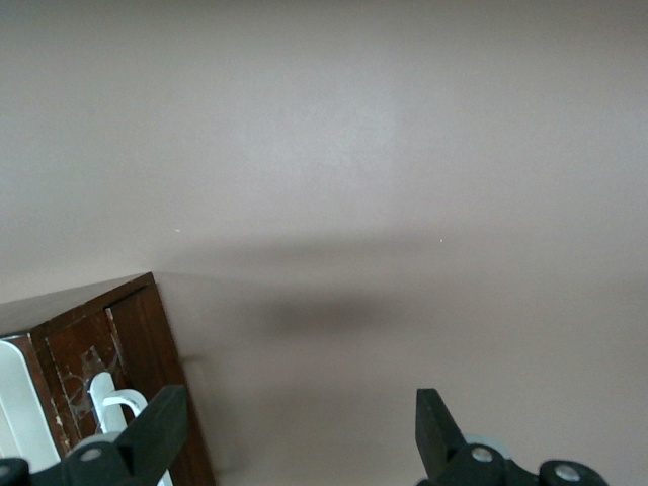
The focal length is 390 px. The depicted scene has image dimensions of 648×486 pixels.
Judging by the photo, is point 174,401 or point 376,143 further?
point 376,143

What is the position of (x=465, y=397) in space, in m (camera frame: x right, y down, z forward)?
(0.187, 0.202, 0.531)

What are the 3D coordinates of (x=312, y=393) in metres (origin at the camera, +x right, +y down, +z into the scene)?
(-0.020, 0.196, 0.531)

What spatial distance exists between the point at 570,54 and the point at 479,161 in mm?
156

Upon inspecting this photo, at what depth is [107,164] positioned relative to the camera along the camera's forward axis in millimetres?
476

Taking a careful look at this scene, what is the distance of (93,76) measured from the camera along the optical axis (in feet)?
1.499

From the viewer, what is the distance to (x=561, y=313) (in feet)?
1.670

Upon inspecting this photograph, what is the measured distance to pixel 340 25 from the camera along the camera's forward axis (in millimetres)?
446

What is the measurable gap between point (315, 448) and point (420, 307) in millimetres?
248

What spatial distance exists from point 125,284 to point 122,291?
0.042 feet

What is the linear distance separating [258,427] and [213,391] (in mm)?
81

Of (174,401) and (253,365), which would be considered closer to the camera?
(174,401)

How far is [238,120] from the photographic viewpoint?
466mm

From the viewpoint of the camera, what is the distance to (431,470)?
4.87 inches

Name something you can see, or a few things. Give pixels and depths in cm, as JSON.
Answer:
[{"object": "white bar handle", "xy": [107, 399], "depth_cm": 35.2}]

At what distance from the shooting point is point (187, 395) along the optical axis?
52.5cm

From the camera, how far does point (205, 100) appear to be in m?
0.462

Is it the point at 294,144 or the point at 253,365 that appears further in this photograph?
the point at 253,365
